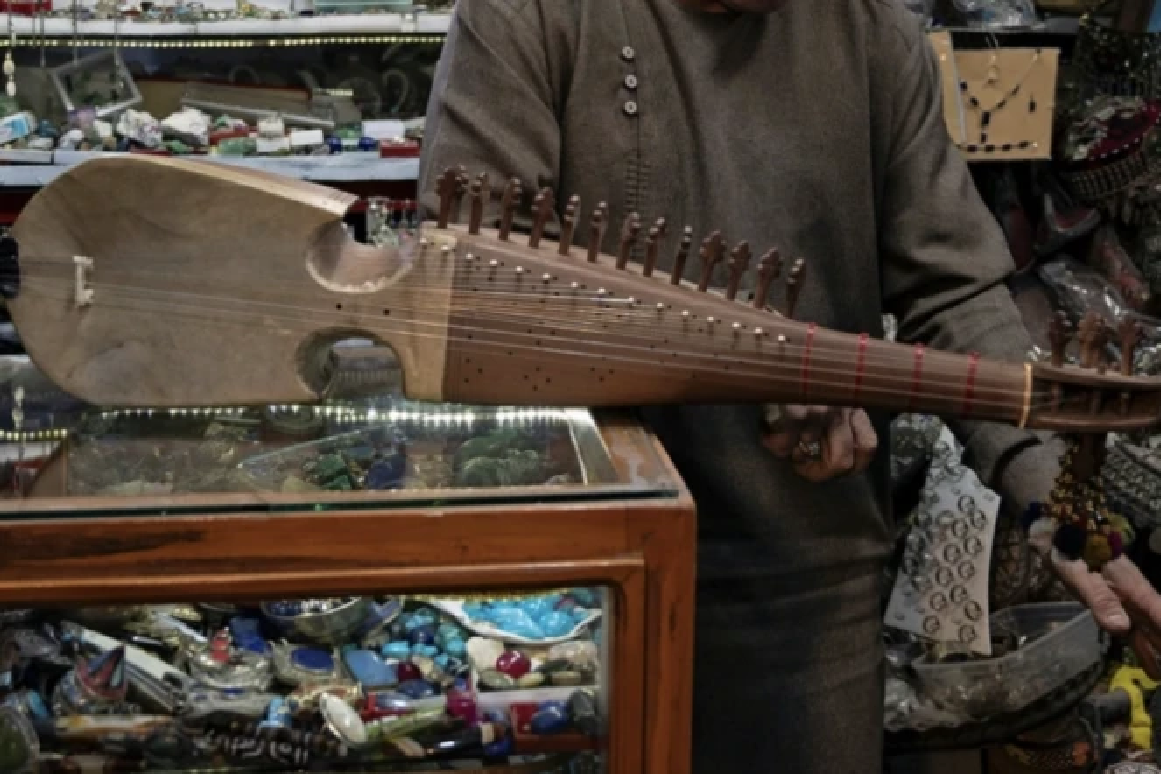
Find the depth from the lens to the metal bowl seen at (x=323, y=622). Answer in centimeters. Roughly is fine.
207 cm

